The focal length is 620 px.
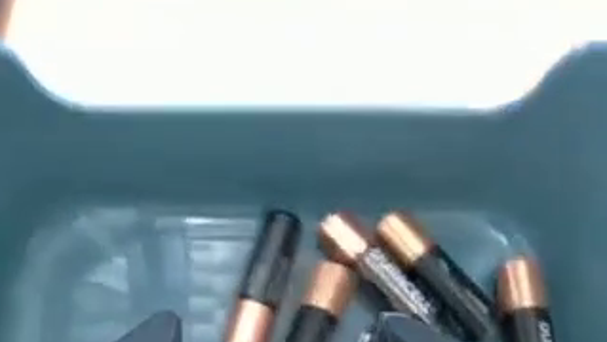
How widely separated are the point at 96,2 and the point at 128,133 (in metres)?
0.10

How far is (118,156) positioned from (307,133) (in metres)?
0.06

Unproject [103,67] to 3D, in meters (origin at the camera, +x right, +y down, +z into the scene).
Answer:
(-0.083, -0.043, 0.252)

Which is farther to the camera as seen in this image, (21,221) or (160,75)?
(160,75)

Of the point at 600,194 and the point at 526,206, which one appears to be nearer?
the point at 600,194

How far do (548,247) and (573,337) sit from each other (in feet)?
0.10

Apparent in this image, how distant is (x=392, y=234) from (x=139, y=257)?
0.09 m

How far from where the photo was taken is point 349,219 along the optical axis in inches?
8.25

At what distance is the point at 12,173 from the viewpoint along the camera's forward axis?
190mm

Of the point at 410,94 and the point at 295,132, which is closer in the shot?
the point at 295,132

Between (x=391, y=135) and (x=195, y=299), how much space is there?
83 mm

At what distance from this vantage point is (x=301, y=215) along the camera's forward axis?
220 mm

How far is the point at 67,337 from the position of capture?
19.4 cm

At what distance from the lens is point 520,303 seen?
19.9 centimetres

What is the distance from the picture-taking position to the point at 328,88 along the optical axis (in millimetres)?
254

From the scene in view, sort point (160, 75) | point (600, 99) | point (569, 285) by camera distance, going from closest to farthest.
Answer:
1. point (600, 99)
2. point (569, 285)
3. point (160, 75)

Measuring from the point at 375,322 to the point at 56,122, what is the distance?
0.396 feet

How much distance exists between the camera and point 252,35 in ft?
0.87

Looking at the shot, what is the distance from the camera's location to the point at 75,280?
8.02 inches

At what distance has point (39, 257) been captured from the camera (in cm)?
20.6

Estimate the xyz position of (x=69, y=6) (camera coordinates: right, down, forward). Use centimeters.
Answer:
(-10.2, -7.2, 26.7)

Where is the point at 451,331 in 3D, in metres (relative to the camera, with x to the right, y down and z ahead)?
(0.047, 0.052, 0.201)

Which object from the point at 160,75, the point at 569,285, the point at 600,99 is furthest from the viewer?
the point at 160,75
